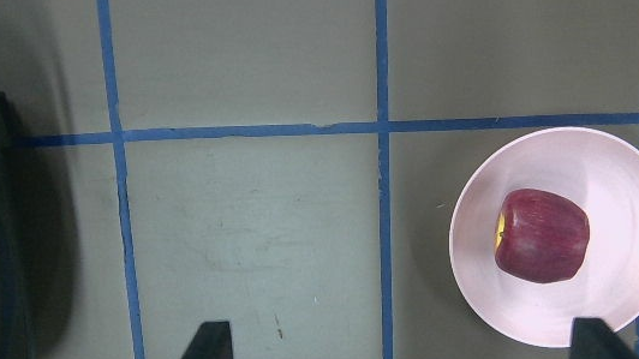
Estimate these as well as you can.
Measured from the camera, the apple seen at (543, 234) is 0.438 metres away.
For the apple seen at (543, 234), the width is 0.071 metres.
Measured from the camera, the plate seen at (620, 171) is 0.493 metres away.
